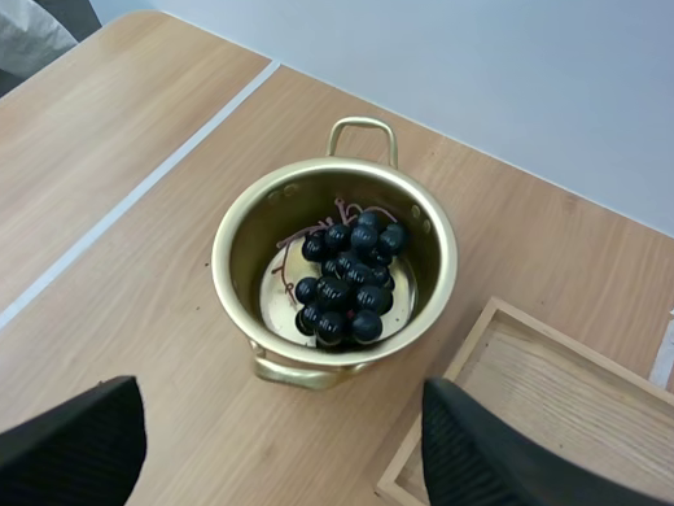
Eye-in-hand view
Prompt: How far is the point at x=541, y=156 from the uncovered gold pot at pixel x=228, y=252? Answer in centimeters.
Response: about 28.4cm

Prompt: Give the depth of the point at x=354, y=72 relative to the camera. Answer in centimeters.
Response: about 49.9cm

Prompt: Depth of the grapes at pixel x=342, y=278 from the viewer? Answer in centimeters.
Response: about 34.4cm

